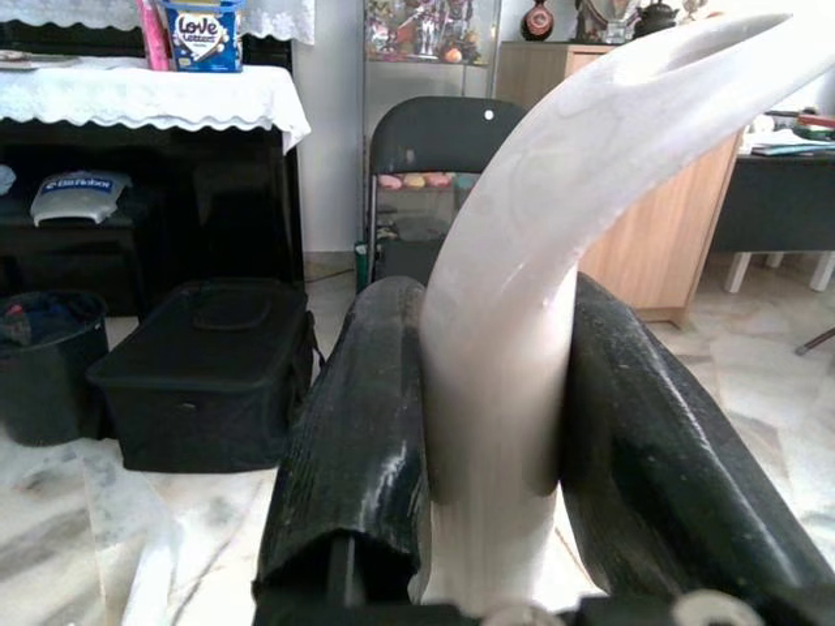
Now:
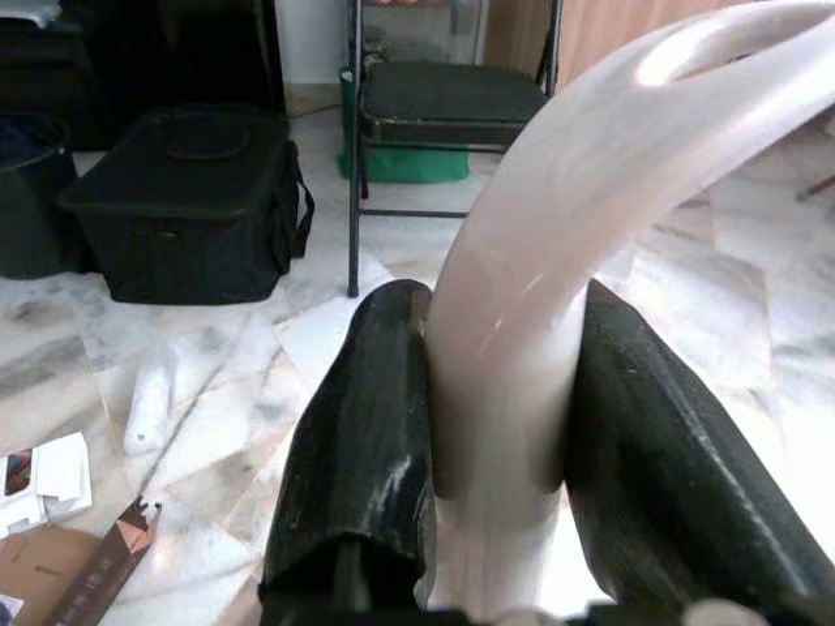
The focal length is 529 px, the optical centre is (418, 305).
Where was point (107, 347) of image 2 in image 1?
[113, 521]
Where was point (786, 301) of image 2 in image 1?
[804, 462]
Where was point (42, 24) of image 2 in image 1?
[99, 220]
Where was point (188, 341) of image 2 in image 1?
[196, 513]
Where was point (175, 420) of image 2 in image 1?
[175, 607]
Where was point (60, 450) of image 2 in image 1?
out of view
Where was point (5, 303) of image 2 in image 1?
[17, 472]
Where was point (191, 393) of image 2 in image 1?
[194, 574]
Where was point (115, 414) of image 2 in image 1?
[112, 600]
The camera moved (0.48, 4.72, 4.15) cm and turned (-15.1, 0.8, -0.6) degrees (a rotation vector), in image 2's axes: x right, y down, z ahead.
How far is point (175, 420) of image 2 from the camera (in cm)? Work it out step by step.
Same point in image 1: (175, 607)
Lens distortion: small
With the camera's turn undone = (175, 607) rotated by (15.1, -0.8, 0.6) degrees = (189, 442)
Disparity in y = 442 - 420 = 22 px
Pixels from centre = 442 - 305 = 137 px
Depth = (focal length * move down - pixels from centre * move ahead) / disparity = (529 * 4.72 - 137 * 4.15) / 22 = (2496.88 - 568.55) / 22 = 1928.33 / 22 = 87.7 cm
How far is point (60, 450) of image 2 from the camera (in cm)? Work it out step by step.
Same point in image 1: out of view, so can't triangulate
Estimated depth ≈ 81.0 cm
